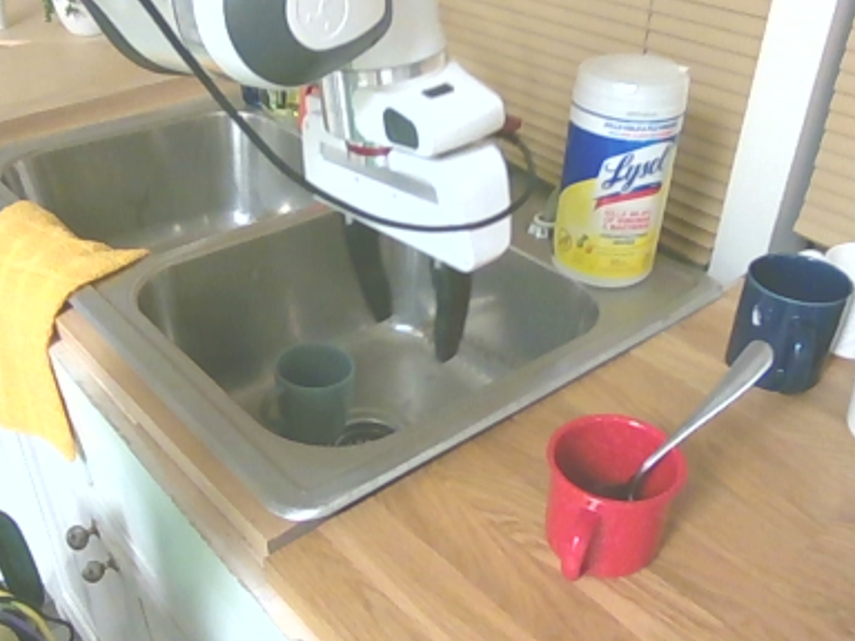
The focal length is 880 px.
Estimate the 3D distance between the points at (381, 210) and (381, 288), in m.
0.10
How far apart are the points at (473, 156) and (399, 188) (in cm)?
7.0
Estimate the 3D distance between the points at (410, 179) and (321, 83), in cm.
8.4
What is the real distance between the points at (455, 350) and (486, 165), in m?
0.16
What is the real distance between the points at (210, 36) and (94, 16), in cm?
10.6
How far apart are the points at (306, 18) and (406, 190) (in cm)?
15.3
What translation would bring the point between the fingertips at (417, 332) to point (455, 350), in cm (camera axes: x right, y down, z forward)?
2.7, 1.5, -3.7
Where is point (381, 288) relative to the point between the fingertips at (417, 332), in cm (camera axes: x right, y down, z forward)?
-2.8, -3.6, 1.4
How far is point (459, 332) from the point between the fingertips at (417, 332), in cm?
5.4
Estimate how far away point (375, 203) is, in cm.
62.2
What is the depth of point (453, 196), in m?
0.53
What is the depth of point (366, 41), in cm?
48.7
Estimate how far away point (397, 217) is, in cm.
60.5
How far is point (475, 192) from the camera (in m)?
0.54
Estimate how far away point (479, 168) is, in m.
0.54
